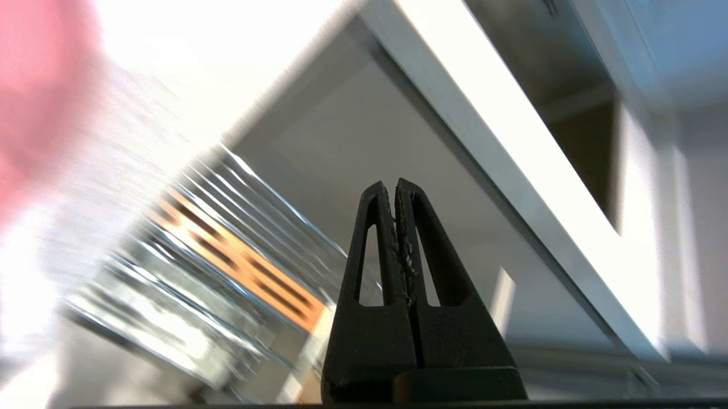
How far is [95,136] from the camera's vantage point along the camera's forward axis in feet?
0.547

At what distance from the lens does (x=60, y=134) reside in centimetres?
16.0

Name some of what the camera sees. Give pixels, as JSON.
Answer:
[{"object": "pink plate", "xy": [34, 86]}, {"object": "wooden strip", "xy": [233, 258]}]
